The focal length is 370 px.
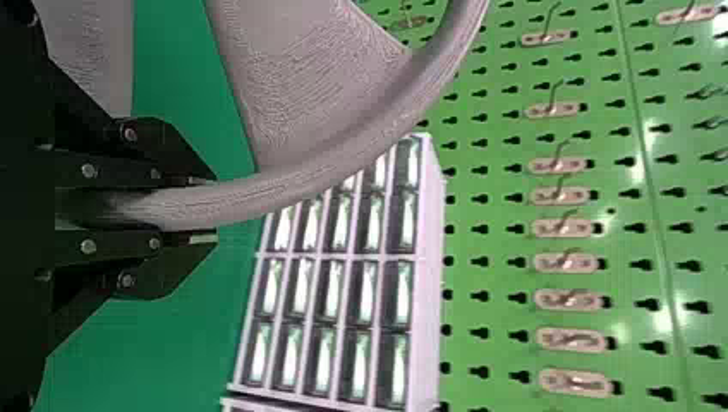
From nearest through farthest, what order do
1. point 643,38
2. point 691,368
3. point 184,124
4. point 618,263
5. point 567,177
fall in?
point 184,124 < point 691,368 < point 618,263 < point 567,177 < point 643,38

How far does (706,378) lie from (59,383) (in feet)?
2.062

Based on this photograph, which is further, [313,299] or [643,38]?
[643,38]

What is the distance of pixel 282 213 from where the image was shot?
0.500 meters

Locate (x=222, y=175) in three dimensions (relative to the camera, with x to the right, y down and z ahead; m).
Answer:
(-0.169, -0.040, 0.438)

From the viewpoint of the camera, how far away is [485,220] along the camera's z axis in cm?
56.1

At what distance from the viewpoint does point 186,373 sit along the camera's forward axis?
382 millimetres

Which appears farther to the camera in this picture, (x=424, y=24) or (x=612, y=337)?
(x=424, y=24)

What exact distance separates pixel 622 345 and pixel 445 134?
0.393m

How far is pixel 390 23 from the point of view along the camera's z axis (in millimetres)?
785

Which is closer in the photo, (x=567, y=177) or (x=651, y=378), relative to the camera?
(x=651, y=378)

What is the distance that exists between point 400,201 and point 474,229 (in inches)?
6.84

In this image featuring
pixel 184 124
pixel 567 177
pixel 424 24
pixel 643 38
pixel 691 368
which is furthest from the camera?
pixel 424 24

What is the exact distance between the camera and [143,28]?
0.346m

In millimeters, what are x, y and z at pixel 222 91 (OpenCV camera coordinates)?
(-171, -140, 440)

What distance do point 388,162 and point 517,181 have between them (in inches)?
8.81

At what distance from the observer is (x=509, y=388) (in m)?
0.470

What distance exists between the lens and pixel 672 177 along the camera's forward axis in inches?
19.54

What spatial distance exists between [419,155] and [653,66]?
41.4cm

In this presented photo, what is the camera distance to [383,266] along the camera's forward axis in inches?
16.81

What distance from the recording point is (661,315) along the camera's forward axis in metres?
0.446

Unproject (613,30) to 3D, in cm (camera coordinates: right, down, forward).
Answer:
(41.0, -29.7, 60.6)

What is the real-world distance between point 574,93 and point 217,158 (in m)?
0.545
